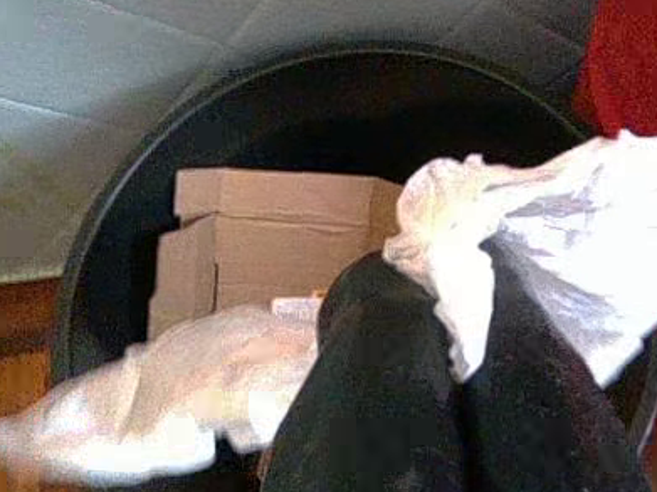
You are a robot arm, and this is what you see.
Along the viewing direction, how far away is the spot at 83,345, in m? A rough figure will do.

0.36

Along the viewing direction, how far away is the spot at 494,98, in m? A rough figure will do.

0.38

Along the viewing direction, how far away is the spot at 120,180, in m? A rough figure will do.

0.38

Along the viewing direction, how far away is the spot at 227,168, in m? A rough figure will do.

0.42

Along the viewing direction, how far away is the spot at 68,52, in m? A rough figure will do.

0.40

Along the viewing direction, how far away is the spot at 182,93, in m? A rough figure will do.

0.45

